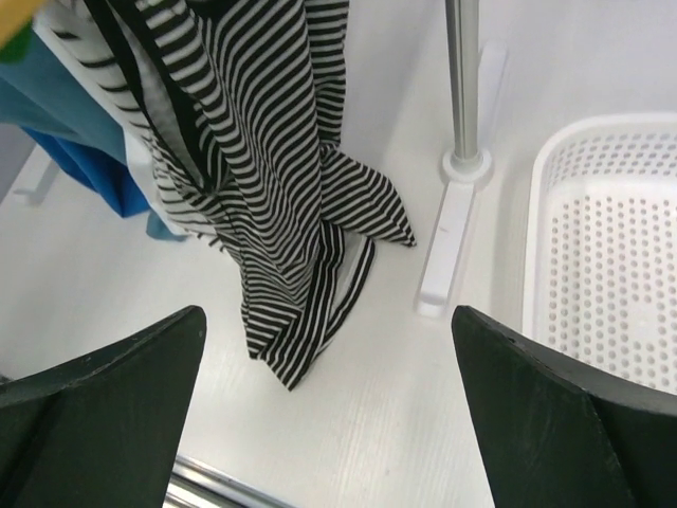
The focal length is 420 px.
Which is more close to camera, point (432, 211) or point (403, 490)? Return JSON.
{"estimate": "point (403, 490)"}
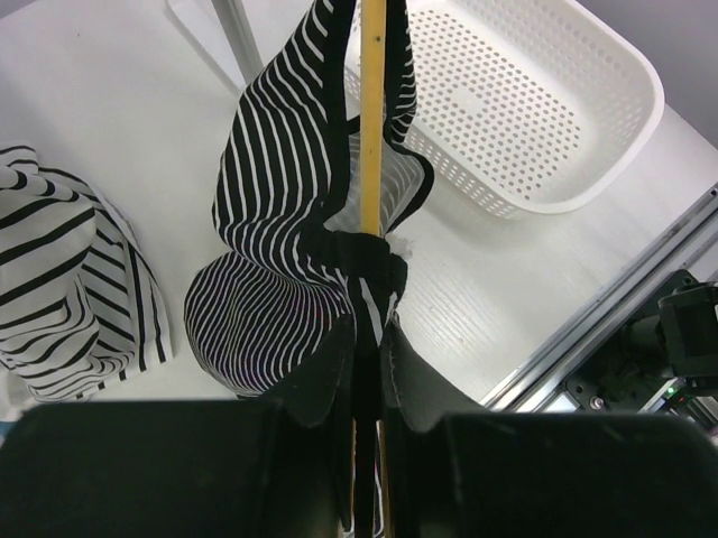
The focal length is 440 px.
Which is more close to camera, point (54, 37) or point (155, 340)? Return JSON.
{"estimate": "point (155, 340)"}
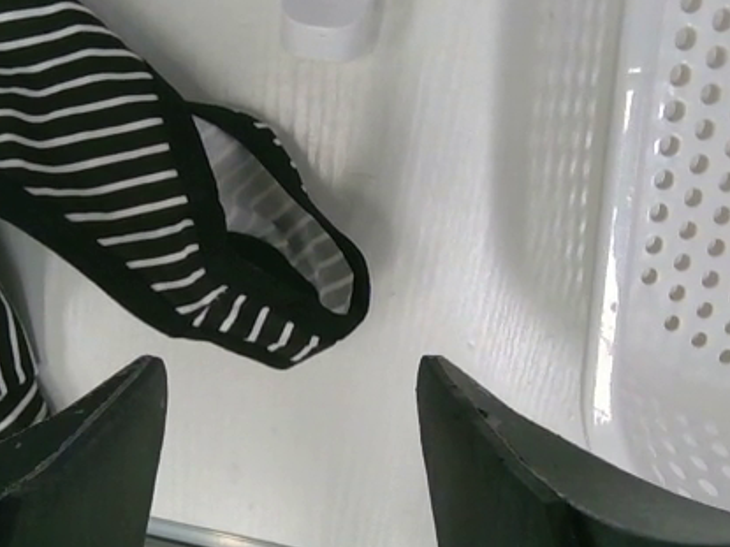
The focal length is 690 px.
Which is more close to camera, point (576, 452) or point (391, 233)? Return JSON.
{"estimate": "point (576, 452)"}
